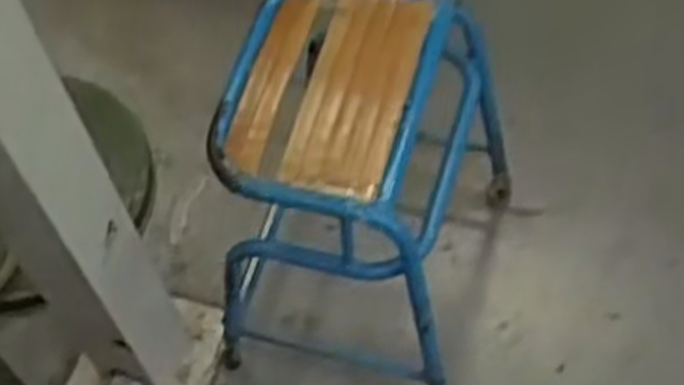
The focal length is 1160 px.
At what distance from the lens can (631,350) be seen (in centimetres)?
155.3

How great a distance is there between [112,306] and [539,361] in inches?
22.69

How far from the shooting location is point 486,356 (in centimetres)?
155.8

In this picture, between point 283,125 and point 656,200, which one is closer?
point 283,125

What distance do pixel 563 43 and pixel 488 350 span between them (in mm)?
448

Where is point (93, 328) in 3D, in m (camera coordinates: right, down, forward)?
(-0.323, 0.176, 1.510)

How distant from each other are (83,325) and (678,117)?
903 mm

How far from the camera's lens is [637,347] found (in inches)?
61.36

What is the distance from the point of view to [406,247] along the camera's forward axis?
48.45 inches

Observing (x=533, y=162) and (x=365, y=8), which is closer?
(x=365, y=8)

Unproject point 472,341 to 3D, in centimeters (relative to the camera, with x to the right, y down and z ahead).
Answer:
(17.9, 20.4, 157.6)

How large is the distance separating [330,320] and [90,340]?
0.336 metres

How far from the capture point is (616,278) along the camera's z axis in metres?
1.614

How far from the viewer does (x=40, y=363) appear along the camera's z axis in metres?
1.551

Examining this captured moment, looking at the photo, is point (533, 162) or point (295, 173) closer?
point (295, 173)

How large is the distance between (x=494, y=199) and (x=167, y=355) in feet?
1.644

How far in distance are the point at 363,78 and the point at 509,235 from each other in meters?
0.471

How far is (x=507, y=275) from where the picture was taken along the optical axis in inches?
62.78

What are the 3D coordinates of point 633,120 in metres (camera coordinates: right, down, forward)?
(0.428, -0.106, 1.693)

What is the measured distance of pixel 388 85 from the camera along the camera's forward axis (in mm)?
1244

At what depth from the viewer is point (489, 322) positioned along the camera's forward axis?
157.5cm
